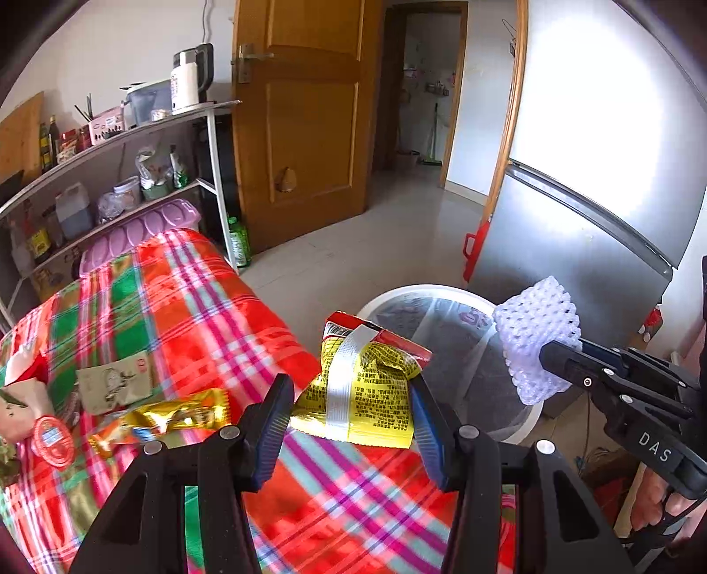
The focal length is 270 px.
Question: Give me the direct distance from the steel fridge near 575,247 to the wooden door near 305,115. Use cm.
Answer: 114.0 cm.

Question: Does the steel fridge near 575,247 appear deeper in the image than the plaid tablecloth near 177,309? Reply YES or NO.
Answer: YES.

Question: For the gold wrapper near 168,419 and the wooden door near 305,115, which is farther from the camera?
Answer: The wooden door.

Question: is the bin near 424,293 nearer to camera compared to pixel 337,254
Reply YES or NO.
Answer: YES.

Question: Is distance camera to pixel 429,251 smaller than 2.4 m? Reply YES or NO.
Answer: YES.

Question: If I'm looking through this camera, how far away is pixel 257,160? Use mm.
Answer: 969 mm.

